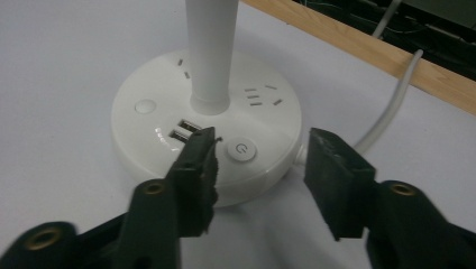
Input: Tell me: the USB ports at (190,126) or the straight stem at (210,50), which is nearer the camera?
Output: the straight stem
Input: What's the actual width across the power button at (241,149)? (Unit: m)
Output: approximately 0.016 m
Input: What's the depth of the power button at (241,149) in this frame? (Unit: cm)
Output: approximately 13.2 cm
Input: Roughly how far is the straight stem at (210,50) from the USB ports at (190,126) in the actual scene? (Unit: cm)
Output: approximately 4.5 cm
